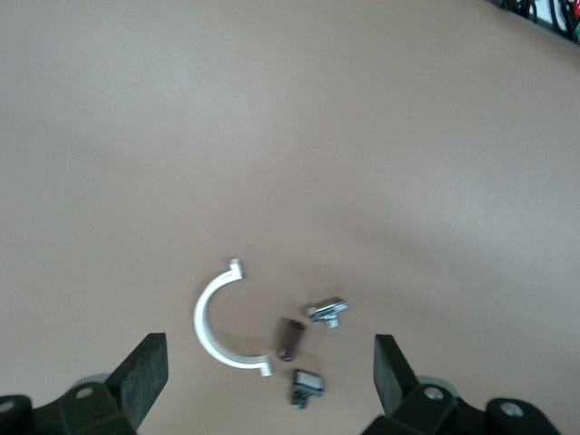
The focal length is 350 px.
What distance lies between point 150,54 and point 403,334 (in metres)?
0.589

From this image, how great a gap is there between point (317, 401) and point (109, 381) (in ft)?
1.856

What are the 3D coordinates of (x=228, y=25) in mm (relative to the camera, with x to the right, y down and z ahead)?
(-92, -280, 499)

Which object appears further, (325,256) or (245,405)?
(245,405)

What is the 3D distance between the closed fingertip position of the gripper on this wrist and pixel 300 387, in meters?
0.456

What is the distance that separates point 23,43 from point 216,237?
392mm

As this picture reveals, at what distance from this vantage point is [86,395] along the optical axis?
102 mm

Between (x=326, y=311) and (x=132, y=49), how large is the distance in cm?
48.9

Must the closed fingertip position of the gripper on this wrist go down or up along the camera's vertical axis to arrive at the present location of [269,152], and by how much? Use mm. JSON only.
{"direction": "up", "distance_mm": 166}

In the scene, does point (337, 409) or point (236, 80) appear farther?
point (337, 409)

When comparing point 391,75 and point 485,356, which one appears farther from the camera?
point 485,356

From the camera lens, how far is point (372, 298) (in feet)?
1.884

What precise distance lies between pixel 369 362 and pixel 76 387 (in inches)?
22.02

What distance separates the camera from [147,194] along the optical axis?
1.782 feet

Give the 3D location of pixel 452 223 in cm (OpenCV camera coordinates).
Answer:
(25.2, 0.3, 55.1)

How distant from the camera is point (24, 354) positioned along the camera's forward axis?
59.2 centimetres

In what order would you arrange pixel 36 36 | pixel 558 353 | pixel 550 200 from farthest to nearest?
1. pixel 558 353
2. pixel 550 200
3. pixel 36 36

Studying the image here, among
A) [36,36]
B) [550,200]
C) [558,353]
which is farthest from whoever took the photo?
[558,353]

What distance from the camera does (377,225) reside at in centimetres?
55.2

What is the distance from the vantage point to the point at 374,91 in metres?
0.516

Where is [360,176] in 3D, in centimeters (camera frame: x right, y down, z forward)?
(10.3, -6.9, 53.8)

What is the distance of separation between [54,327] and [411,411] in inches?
26.10

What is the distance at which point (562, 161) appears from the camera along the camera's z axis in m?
0.534

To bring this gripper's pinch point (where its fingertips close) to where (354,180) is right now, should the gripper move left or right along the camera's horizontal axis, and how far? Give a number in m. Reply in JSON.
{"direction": "right", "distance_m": 0.105}

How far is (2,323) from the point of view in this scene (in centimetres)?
58.2

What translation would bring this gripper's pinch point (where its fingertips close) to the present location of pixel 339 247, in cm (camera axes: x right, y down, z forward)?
(8.4, -2.0, 39.5)

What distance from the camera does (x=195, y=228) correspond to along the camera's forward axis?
0.554 m
